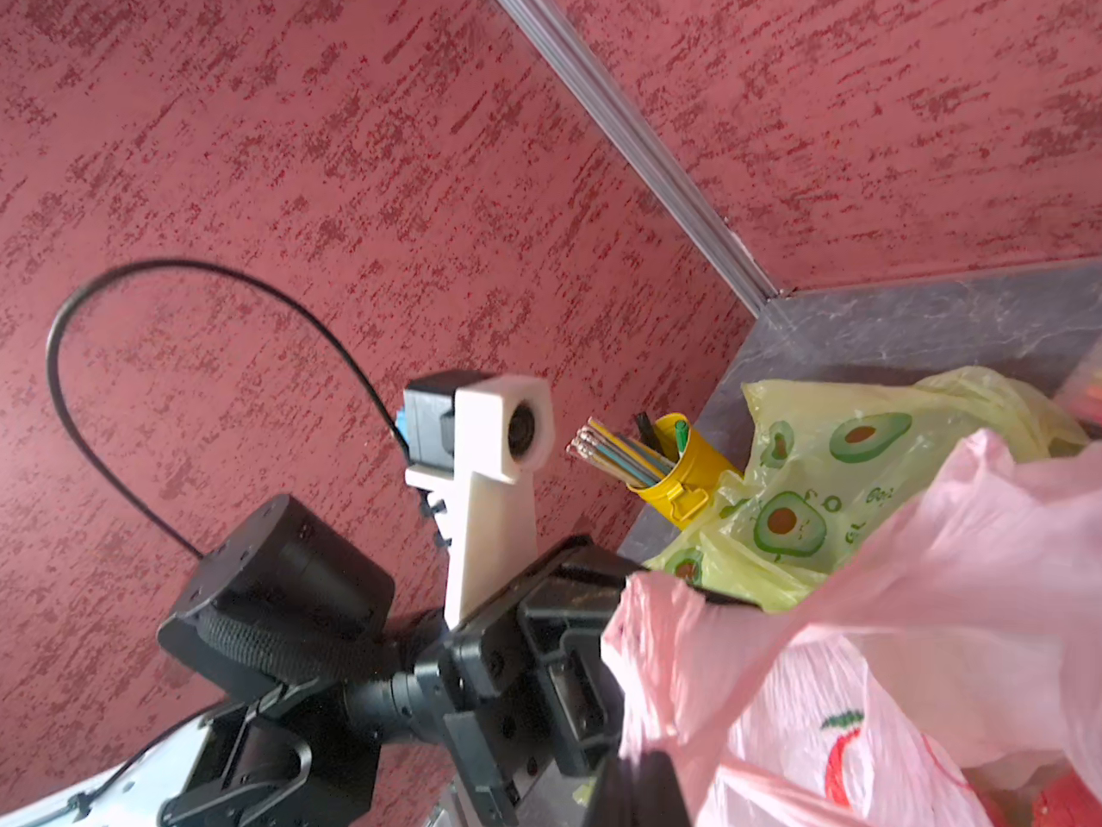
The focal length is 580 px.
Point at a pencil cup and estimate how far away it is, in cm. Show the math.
Pixel: (679, 497)
Opposite edges: (645, 501), (705, 440)
Span in pixels = sqrt((705 - 645)^2 + (501 - 440)^2) = 86 px
Real span ≈ 8.5 cm
Depth = focal length * real span / span in pixels = 580 * 8.5 / 86 = 57.3 cm
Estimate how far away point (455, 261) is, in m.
0.672
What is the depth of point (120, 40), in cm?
51.1
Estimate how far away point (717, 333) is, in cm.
86.5
